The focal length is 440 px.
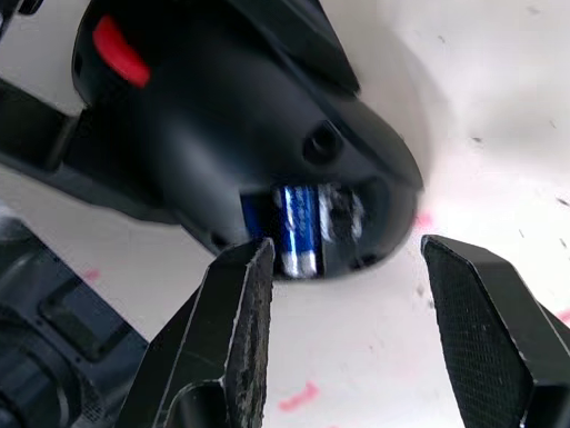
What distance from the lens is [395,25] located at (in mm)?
116

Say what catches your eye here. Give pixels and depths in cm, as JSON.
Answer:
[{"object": "battery", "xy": [300, 230], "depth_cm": 12.2}]

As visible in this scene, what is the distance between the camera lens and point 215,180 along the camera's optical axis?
11.1cm

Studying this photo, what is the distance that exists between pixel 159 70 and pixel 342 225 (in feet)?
0.20

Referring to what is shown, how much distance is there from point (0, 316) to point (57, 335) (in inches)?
1.70

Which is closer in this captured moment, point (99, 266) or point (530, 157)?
point (530, 157)

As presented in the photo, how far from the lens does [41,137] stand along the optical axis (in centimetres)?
11.1

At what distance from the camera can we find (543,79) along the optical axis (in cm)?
11.2

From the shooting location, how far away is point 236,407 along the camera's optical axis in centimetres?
6.2

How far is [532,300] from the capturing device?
65 mm

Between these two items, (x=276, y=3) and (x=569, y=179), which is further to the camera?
(x=569, y=179)

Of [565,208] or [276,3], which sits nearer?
[276,3]

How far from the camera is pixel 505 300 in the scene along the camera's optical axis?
0.07 meters

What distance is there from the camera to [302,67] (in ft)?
0.33

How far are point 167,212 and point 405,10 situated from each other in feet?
0.28

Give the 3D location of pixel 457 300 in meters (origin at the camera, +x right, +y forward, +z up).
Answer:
(0.032, 0.079, -0.016)

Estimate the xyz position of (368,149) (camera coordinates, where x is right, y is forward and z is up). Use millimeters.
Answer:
(21, 107, 16)

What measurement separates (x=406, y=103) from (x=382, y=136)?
0.02 meters
